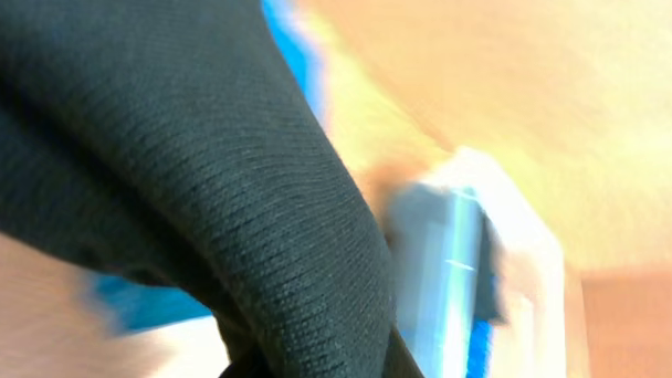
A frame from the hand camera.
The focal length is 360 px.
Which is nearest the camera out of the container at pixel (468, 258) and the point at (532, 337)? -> The container at pixel (468, 258).
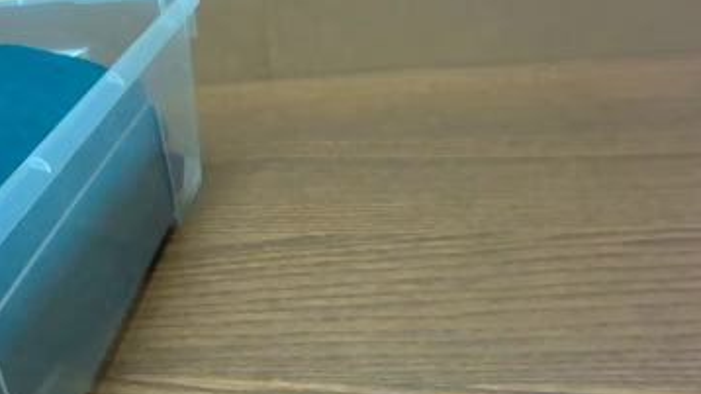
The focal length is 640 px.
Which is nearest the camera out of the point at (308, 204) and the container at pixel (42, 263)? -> The container at pixel (42, 263).
